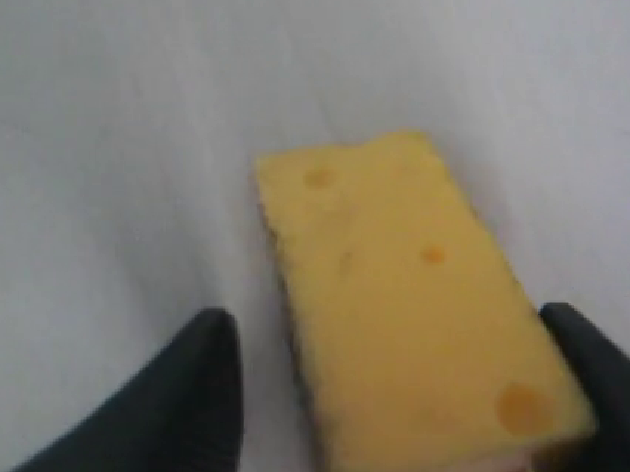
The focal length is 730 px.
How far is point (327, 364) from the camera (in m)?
0.097
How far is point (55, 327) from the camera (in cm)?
12.7
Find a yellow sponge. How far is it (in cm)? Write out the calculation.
Location: (407, 317)
Edges: (300, 357), (533, 304)
Apparent size = √((533 − 300)² + (357 − 304)²) = 239 px
Real size ≈ 3.3 cm
Distance from the camera = focal length × real size / apparent size = 730 × 3.3 / 239 = 10.1 cm
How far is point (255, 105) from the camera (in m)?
0.142
